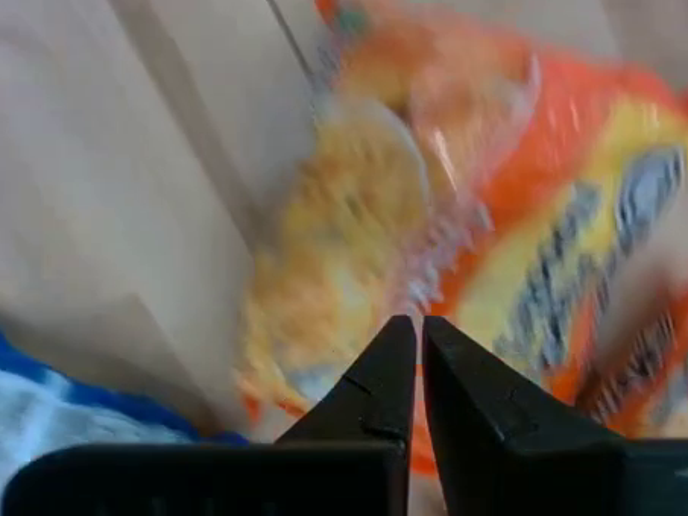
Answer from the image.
<question>Give the depth of the spot at pixel <497, 257> relative to the camera. [m] No need to be exact.</question>
<answer>about 0.12 metres</answer>
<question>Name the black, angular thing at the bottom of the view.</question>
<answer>The gripper's fingers</answer>
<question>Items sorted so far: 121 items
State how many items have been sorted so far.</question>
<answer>121 items</answer>
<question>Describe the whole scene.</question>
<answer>A blurry view looks down on a pale surface with plank-like lines, where a large, brightly printed packet lies at an angle. Part of another packet shows at the right edge, and something blue and white is at the lower left. Black gripper fingers reach in from the bottom.</answer>
<question>Check whether the spot at pixel <189, 272> lies at a greater depth than the orange packets at pixel <535, 185>. Reply YES or NO.</question>
<answer>YES</answer>
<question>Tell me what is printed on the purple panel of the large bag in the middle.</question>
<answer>The large bag has no purple panel; it is mainly orange and yellow, with dark lettering on the yellow part that is too blurry to read.</answer>
<question>Give the depth of the spot at pixel <84, 61> relative to the camera. [m] No need to be exact.</question>
<answer>about 0.16 metres</answer>
